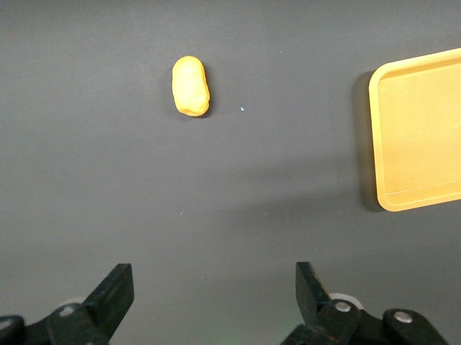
- I need the width of the potato at 191,93. Answer in inches. Number only.
= 2.2
- Using depth, how far is the tray at 415,93 from the potato at 191,93 in inches? Number only.
= 15.4
- The potato at 191,93: how long in inches? Number only.
= 3.6
